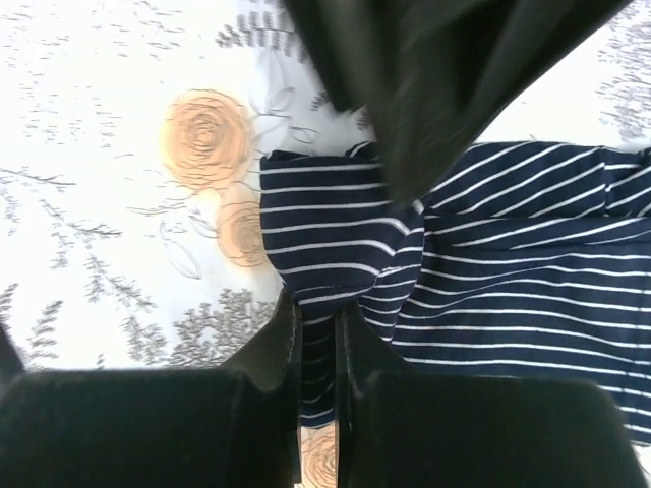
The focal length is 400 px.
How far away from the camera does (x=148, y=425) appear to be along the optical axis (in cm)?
3.2

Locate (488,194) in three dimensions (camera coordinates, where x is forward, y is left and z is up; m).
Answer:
(0.149, -0.061, 0.020)

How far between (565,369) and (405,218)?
9.2 cm

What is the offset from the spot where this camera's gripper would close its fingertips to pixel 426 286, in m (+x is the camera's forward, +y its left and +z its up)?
(0.001, -0.039, 0.005)

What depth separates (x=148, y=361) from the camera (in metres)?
0.17

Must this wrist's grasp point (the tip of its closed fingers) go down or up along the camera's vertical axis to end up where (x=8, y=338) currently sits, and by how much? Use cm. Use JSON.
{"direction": "down", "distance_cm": 2.0}

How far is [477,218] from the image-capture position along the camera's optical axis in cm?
14.8

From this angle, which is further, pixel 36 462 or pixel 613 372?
pixel 613 372

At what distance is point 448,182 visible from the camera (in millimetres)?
146

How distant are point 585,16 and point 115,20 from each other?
15.9cm

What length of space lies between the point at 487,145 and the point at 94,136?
0.15m

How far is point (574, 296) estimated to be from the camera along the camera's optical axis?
0.501 feet

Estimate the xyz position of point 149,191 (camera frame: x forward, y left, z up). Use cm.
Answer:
(16.1, 7.2, 2.3)

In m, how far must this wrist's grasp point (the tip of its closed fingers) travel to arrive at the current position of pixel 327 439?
0.07

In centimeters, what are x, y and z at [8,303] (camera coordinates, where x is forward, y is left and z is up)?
(16.9, 13.6, -2.4)

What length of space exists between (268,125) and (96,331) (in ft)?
0.37

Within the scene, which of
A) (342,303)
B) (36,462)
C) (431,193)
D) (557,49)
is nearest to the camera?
(36,462)

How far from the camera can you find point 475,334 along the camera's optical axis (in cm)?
15.3

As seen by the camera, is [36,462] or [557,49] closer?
[36,462]

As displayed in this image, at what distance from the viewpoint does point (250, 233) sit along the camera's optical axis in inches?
6.33

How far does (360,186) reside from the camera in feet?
0.41

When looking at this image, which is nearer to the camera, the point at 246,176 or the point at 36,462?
the point at 36,462

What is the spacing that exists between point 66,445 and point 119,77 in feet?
0.53

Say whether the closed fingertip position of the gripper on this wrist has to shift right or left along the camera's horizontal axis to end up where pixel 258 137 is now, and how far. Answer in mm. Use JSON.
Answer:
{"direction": "left", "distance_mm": 25}

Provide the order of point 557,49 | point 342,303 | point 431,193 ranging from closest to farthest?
point 557,49, point 342,303, point 431,193

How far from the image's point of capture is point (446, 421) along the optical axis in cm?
3.2

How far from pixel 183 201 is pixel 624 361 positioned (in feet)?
0.60
